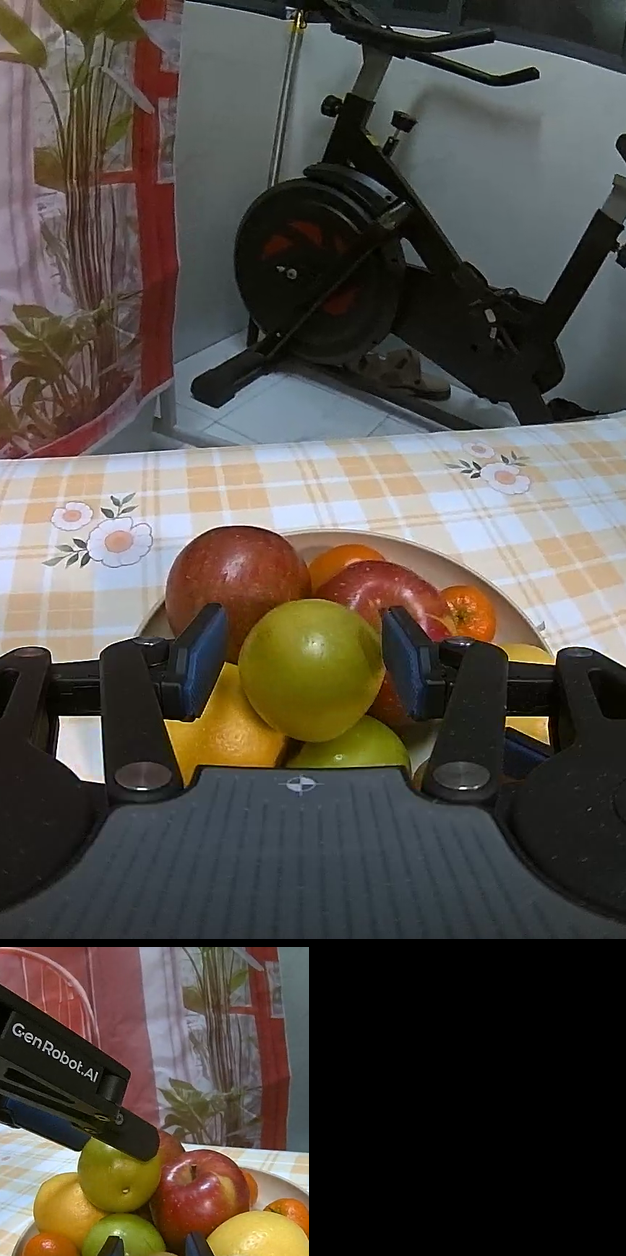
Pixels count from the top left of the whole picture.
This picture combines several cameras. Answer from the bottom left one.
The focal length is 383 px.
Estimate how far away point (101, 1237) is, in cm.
19.9
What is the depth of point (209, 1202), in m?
0.201
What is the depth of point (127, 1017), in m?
0.722
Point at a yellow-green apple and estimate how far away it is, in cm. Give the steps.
Pixel: (117, 1175)
Endpoints: (77, 1171), (156, 1186)
Span in pixels = √((156 - 77)² + (1186 - 1171)²) = 80 px
Actual span ≈ 4.5 cm
Depth = focal length × actual span / span in pixels = 383 × 4.5 / 80 = 21.5 cm
